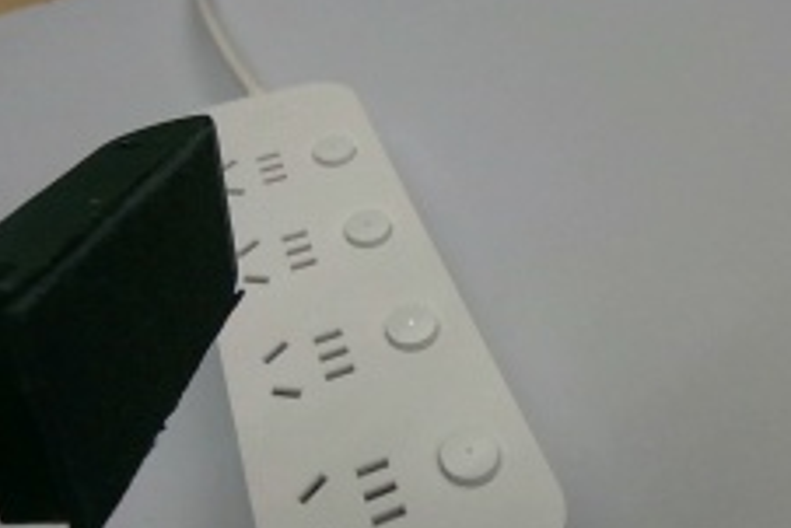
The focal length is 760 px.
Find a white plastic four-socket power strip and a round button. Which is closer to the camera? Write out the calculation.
White plastic four-socket power strip: at (407, 498), depth ≈ 17.8 cm
Round button: at (411, 326), depth ≈ 21.3 cm
Comparison: 17.8 < 21.3
Closer: white plastic four-socket power strip
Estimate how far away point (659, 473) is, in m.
0.21
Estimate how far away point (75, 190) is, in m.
0.08
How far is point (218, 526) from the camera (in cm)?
20.2
